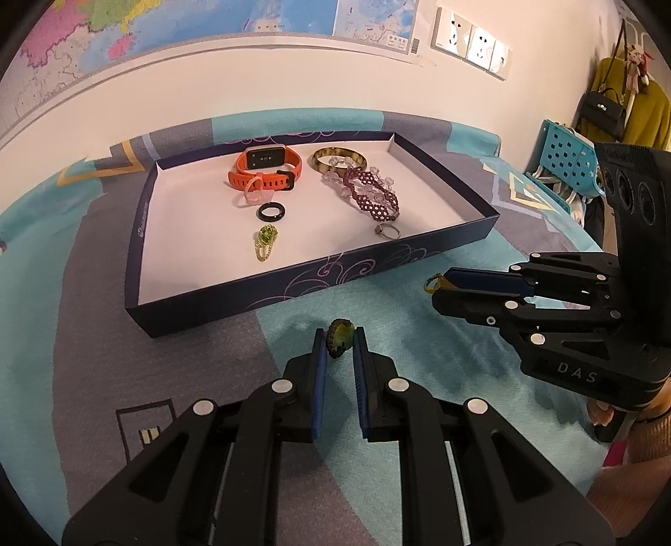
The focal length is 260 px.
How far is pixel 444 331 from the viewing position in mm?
153

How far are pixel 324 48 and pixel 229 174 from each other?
0.747 feet

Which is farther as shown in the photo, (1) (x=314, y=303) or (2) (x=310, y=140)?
(2) (x=310, y=140)

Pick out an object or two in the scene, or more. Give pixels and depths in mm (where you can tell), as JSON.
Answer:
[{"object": "dark blue tray", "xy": [294, 273], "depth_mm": 135}, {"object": "orange watch", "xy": [268, 169]}, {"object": "blue basket", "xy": [566, 155]}, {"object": "silver ring", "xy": [388, 231]}, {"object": "small green-stone pendant", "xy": [340, 334], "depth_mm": 130}, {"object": "black ring", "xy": [272, 211]}]

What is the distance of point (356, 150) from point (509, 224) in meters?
0.211

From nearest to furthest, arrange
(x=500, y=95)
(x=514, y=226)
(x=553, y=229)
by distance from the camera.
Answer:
(x=514, y=226) → (x=553, y=229) → (x=500, y=95)

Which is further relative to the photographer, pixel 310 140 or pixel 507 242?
pixel 310 140

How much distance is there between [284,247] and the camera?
180 mm

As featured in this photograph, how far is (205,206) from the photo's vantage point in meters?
0.198

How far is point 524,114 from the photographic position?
48.0 centimetres

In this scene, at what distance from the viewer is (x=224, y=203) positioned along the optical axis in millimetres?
203

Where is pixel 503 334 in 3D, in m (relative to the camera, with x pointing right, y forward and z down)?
(0.081, 0.103, 0.031)

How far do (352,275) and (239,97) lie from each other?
277mm

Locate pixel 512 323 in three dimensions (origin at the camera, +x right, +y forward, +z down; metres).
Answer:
(0.081, 0.098, 0.025)

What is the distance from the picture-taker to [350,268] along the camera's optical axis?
157 mm

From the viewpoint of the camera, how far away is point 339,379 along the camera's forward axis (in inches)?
4.96

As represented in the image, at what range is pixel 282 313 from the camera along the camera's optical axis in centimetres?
14.7
